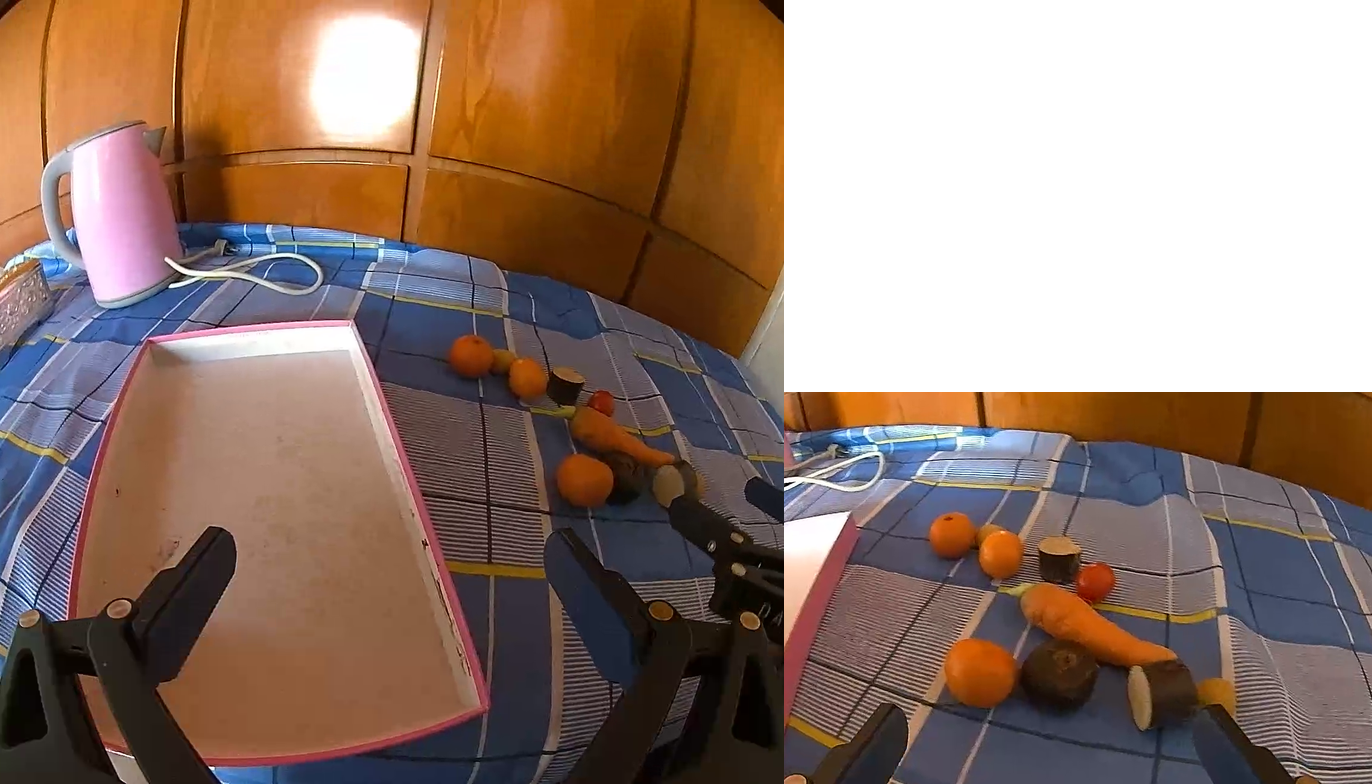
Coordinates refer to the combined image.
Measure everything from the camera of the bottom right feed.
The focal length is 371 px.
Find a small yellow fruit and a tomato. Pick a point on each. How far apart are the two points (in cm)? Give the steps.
Small yellow fruit: pixel (1217, 692), depth ≈ 18.2 cm
Tomato: pixel (1096, 582), depth ≈ 25.4 cm
Offset across the image ≈ 8.6 cm
Depth offset = 25.4 - 18.2 = 7.2 cm
Straight-line distance = √(offset across the image² + depth offset²) = √(8.6² + 7.2²) = 11.2 cm
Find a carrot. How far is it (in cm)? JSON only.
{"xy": [1089, 628], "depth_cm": 22.3}
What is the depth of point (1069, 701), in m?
0.192
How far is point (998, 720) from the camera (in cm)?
19.3
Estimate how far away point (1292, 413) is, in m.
0.383
